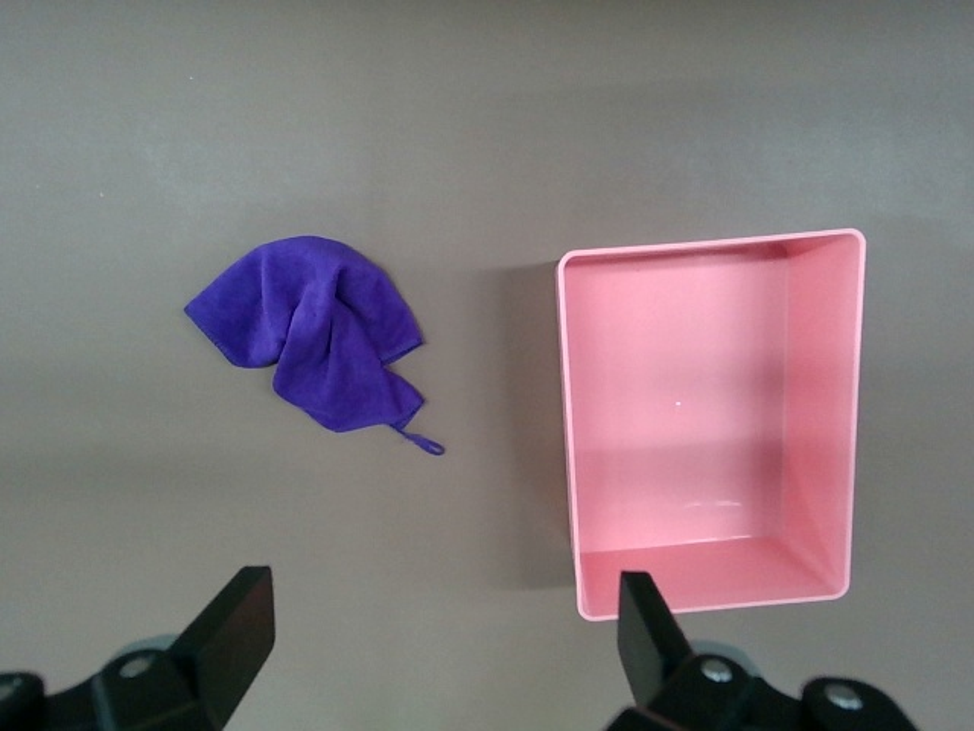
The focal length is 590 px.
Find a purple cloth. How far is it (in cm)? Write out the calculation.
Location: (306, 305)
Edge pixels: (296, 405), (385, 275)
Apparent size = sqrt((385 - 296)^2 + (405 - 275)^2) = 158 px
Actual size ≈ 15.2 cm
Depth = focal length * actual size / apparent size = 590 * 15.2 / 158 = 56.8 cm
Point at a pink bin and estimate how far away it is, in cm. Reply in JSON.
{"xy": [711, 351], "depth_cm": 57.2}
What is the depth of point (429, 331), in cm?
56.8
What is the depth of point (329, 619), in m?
0.627
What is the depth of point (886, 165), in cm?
54.3
